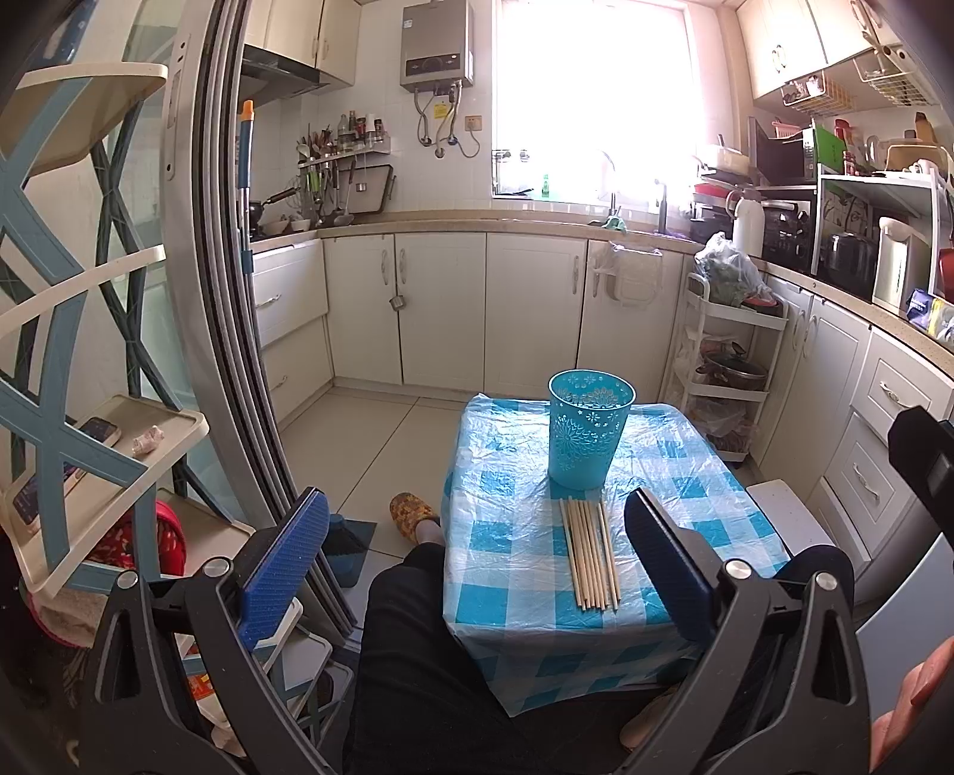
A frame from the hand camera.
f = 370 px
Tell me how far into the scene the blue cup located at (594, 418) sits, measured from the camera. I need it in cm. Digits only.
47.3
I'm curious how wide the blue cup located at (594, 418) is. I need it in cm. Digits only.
10.8
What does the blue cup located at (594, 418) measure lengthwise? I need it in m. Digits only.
0.189
